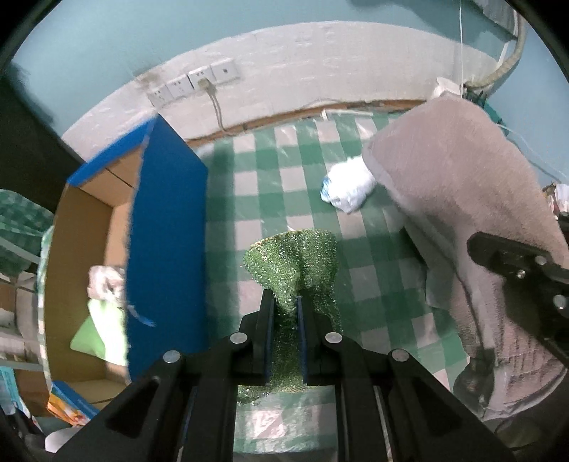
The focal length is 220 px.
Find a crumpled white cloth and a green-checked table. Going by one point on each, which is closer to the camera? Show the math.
Crumpled white cloth: pixel (348, 189), depth ≈ 21.4 cm
Green-checked table: pixel (255, 191), depth ≈ 26.0 cm
Comparison: 21.4 < 26.0
Closer: crumpled white cloth
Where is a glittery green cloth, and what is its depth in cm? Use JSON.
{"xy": [294, 259], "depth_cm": 12.4}
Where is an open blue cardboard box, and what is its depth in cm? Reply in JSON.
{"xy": [167, 231], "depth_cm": 16.6}
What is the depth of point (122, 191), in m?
0.266
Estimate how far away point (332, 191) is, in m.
0.223
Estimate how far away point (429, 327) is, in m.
0.186
